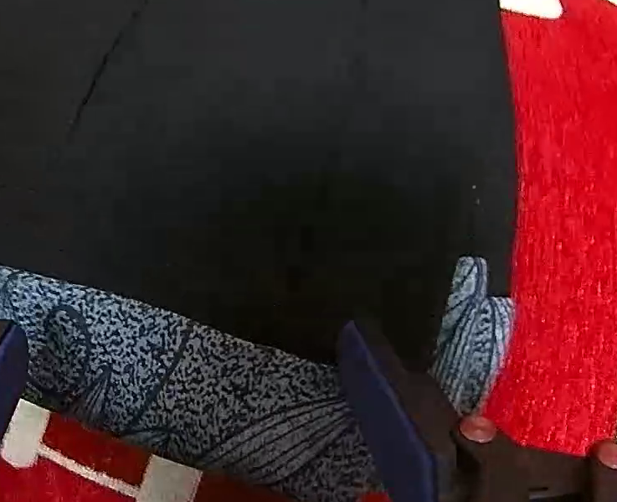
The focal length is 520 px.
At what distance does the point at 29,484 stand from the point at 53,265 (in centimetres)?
10.2

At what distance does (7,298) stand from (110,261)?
3.7cm

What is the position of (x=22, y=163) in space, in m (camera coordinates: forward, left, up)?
(0.145, 0.091, 0.027)

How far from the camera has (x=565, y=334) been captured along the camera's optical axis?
18.1 cm

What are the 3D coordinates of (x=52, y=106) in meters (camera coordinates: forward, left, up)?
(0.150, 0.083, 0.048)

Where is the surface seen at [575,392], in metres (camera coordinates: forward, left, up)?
(0.171, -0.103, -0.054)

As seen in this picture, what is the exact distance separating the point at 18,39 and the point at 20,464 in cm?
17.1

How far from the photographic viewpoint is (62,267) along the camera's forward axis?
136 mm

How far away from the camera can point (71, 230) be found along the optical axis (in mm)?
138

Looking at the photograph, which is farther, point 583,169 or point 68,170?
point 583,169

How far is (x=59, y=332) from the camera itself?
0.132 m

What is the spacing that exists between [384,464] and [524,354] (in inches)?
4.34

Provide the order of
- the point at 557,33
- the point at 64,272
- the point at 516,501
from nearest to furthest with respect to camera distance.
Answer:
the point at 516,501, the point at 64,272, the point at 557,33

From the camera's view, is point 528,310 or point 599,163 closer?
point 528,310

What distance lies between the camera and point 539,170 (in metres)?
0.215

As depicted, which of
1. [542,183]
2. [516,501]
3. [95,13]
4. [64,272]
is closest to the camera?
[516,501]

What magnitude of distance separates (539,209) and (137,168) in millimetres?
162

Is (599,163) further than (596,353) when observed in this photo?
Yes

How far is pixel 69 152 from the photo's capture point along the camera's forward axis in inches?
5.67

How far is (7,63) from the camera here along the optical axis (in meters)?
0.160

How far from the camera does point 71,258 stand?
0.136 meters

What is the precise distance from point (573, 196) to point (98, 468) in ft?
0.731

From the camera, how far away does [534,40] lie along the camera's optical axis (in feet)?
0.867
